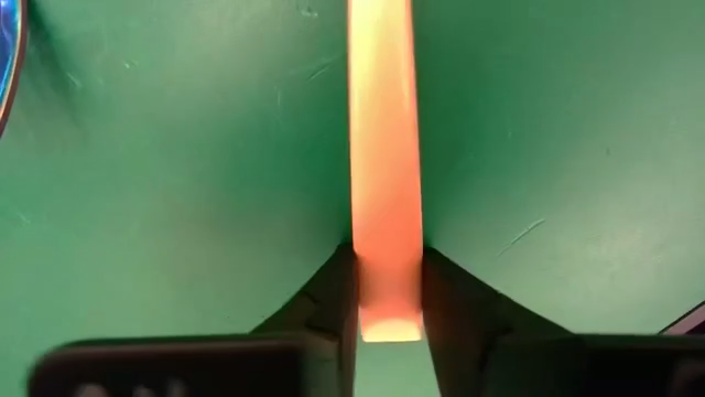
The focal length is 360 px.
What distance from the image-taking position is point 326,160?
95mm

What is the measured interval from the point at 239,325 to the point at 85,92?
0.08 m

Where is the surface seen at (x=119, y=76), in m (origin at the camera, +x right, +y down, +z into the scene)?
(-0.058, -0.031, 0.087)

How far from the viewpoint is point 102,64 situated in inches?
3.40

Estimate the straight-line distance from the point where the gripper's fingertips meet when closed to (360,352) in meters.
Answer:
0.04

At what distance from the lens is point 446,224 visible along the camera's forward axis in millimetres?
101

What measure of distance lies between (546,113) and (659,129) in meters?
0.03

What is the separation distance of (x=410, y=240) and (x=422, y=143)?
26 millimetres

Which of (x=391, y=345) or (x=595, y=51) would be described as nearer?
(x=595, y=51)

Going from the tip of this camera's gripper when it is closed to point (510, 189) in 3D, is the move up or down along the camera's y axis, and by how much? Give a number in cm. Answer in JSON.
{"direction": "up", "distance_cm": 2.2}

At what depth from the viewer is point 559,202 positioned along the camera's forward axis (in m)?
0.10

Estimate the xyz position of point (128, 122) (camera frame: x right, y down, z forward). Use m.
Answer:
(-0.059, -0.020, 0.091)

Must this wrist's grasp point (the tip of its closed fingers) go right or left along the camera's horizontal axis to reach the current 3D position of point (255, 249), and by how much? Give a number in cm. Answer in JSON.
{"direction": "left", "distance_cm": 4.0}

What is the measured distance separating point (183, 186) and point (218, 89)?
29 millimetres

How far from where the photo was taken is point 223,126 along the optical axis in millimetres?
91

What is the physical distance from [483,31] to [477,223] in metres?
0.05

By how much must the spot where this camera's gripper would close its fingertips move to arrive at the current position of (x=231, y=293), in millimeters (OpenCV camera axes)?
(-49, 10, 2)

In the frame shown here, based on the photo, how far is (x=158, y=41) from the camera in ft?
0.27

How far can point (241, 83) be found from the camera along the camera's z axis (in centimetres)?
8.7

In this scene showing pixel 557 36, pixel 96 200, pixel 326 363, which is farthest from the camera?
pixel 96 200

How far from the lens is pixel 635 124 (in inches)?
3.41

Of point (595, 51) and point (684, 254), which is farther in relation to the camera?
point (684, 254)

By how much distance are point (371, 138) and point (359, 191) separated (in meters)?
0.01

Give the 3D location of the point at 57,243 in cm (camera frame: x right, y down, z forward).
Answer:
(-8.9, 1.2, 10.5)

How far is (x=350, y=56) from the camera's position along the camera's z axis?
0.281 ft

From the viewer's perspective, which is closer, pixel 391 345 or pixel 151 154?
pixel 151 154

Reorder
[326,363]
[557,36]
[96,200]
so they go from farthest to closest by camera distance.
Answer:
[96,200], [557,36], [326,363]
